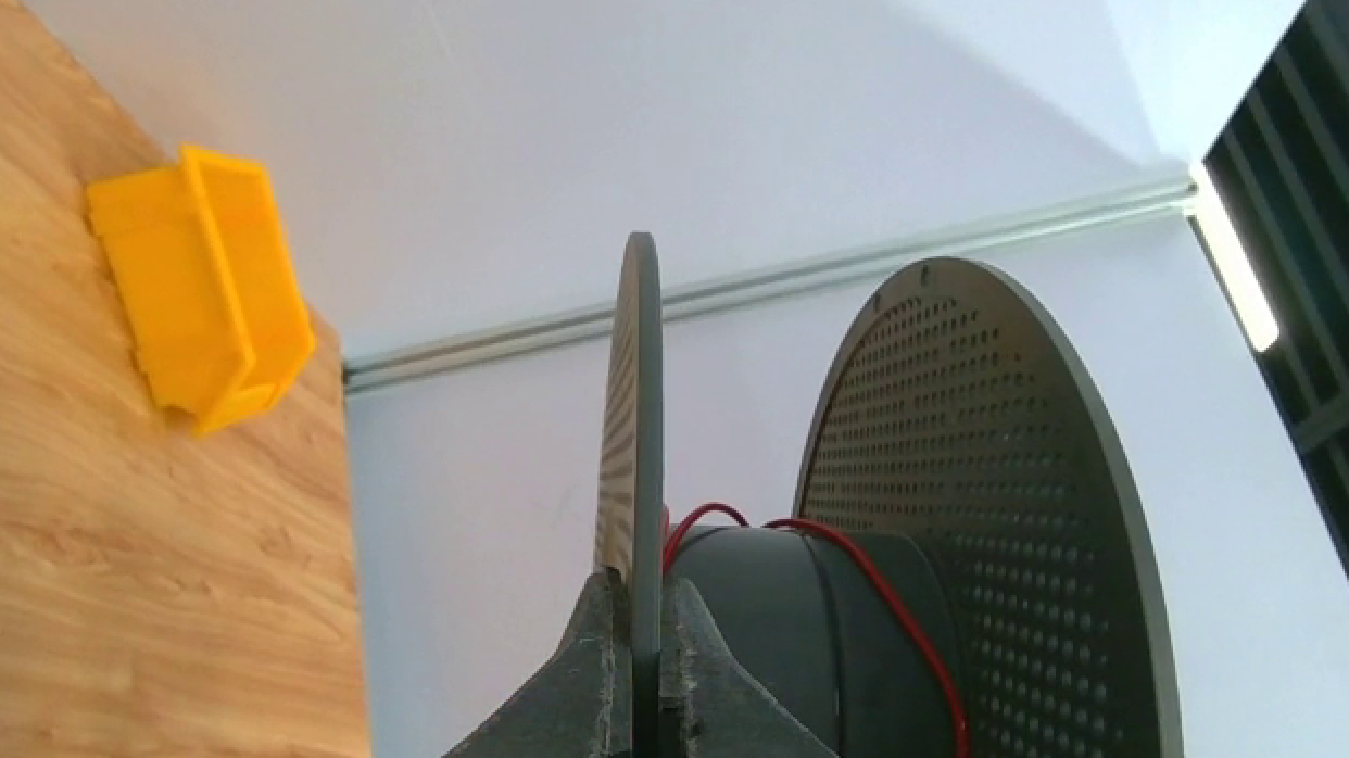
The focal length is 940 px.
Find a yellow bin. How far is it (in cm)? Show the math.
Position in the image: (181, 218)
Edges: (168, 168), (250, 415)
Apparent size = sqrt((250 - 168)**2 + (415 - 168)**2) = 260 px
True size ~ 17.4 cm
Distance = focal length * true size / apparent size = 940 * 17.4 / 260 = 62.9 cm
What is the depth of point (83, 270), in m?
0.58
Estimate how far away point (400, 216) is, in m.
0.84
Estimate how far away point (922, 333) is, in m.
0.20
